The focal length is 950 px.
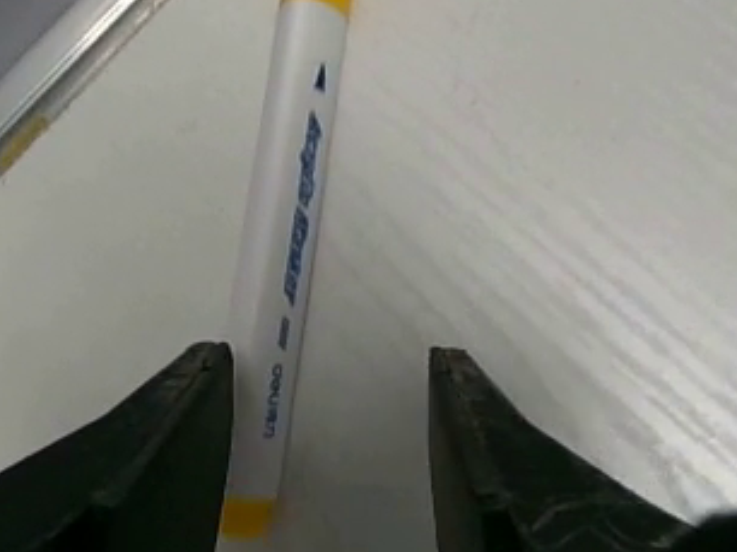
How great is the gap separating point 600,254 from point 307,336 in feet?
0.172

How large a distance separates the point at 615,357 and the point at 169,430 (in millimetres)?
82

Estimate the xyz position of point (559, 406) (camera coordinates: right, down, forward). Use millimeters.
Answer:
(32, 22, 158)

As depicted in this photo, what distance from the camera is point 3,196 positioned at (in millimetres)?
179

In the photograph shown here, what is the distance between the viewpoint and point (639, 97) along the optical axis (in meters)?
0.165

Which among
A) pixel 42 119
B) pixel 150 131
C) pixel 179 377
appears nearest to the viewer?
pixel 179 377

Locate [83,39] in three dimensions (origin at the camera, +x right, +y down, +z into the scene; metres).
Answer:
(-0.063, -0.052, 0.208)

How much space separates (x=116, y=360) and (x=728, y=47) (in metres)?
0.122

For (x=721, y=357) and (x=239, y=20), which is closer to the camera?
(x=721, y=357)

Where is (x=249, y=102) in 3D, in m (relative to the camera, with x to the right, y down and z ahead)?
(-0.022, -0.032, 0.175)

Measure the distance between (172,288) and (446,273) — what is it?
4.9cm

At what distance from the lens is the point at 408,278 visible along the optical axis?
0.165 m

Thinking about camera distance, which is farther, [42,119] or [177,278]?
[42,119]

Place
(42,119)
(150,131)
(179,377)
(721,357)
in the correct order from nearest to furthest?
(179,377), (721,357), (150,131), (42,119)

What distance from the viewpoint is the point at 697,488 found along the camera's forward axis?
153 mm

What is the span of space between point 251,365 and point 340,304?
0.061ft

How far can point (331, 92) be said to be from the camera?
170 mm

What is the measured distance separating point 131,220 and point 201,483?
6.6 cm

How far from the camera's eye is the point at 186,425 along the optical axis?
0.373 feet

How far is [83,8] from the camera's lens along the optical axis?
209 millimetres

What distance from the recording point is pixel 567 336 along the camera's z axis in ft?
0.525

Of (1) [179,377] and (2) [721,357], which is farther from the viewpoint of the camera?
(2) [721,357]

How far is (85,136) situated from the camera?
17.9cm
